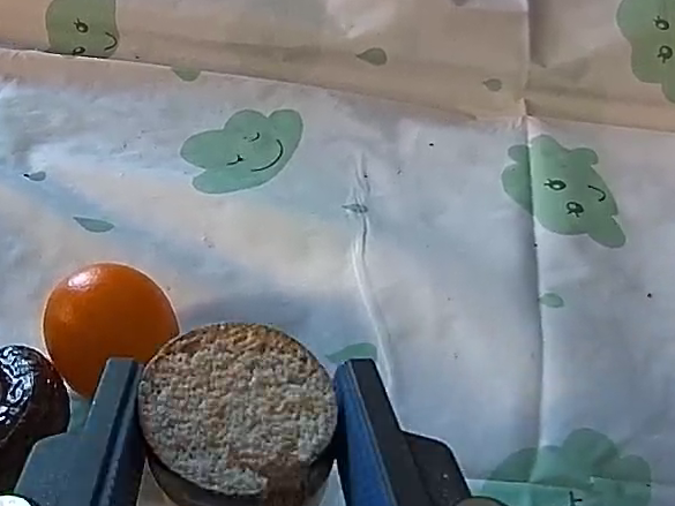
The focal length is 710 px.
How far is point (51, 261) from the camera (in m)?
0.23
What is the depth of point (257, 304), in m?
0.21
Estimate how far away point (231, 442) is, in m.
0.10
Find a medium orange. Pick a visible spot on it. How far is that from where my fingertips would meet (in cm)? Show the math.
Where the fingertips would meet: pixel (239, 389), depth ≈ 12.9 cm
Medium orange: pixel (100, 314), depth ≈ 17.3 cm
Forward = object depth − fingertip depth = 17.3 − 12.9 = 4.4 cm
Right of the fingertips ≈ -3.4 cm
Down from the fingertips ≈ -0.7 cm
Total distance = √(forward² + right² + down²) = √(4.4² + (-3.4)² + (-0.7)²) = 5.6 cm
